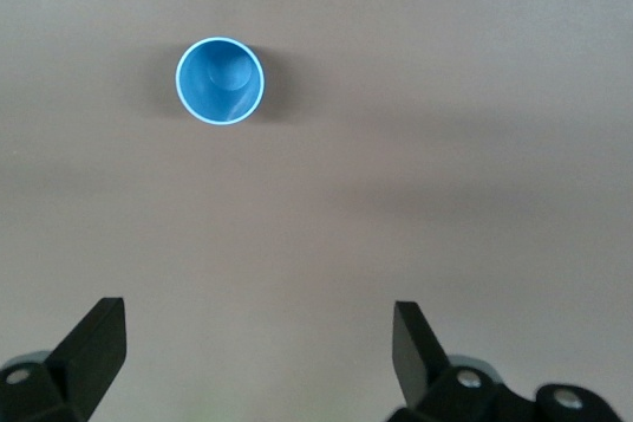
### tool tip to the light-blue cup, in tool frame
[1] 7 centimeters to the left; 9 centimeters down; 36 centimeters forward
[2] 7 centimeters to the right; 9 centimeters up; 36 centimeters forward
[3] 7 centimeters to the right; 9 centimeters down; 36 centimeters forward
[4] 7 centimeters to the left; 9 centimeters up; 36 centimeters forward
4

